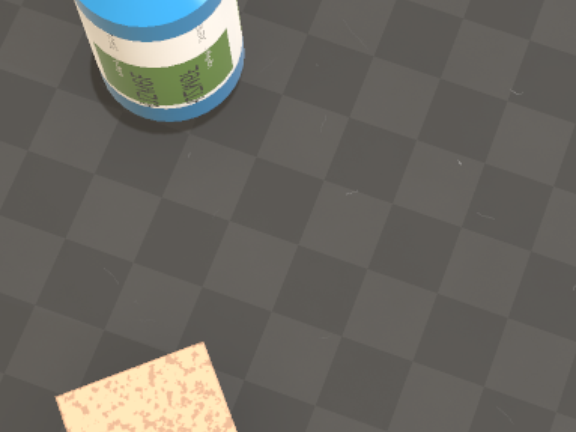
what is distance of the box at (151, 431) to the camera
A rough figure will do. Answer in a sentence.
The camera is separated from the box at (151, 431) by 646 millimeters.
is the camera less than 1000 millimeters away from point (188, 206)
yes
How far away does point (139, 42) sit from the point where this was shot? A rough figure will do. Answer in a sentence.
From where the picture was taken, point (139, 42) is about 654 millimeters away.
